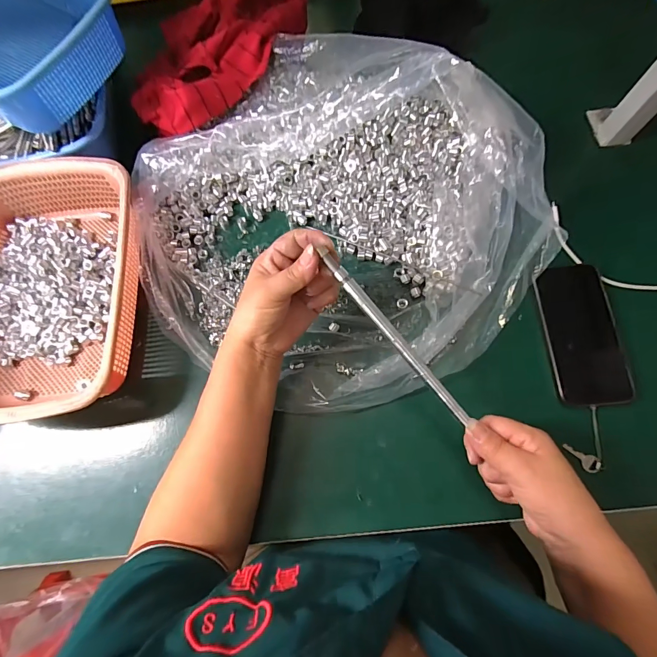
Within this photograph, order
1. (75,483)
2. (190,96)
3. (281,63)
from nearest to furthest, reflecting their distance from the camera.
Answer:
1. (75,483)
2. (190,96)
3. (281,63)

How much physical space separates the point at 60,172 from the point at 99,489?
0.363 meters

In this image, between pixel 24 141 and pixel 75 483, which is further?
pixel 24 141

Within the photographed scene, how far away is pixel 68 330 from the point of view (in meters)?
0.433

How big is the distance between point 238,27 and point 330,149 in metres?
0.197

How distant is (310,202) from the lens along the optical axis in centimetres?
47.4

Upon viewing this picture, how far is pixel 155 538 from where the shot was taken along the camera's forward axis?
310 millimetres

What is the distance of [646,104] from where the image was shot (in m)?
0.426

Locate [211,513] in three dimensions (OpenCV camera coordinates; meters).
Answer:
(-0.098, 0.156, 0.314)

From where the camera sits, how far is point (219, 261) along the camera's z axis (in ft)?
1.532

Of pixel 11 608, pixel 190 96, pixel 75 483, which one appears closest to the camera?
pixel 75 483

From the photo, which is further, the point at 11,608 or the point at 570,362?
the point at 11,608

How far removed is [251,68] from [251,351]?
1.227ft

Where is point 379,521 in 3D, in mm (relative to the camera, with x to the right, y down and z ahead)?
(51, 196, 378)

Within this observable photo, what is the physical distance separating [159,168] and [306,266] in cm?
28.1

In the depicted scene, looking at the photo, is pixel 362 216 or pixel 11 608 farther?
pixel 11 608

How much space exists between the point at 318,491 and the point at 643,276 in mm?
448

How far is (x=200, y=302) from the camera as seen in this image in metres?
0.451

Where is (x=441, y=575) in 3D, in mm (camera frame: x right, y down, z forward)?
(70, 154, 232)

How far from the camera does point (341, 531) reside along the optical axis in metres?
0.376

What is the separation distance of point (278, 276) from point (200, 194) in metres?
0.233

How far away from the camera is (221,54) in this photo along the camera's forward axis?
1.566 feet

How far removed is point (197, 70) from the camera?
1.544 ft
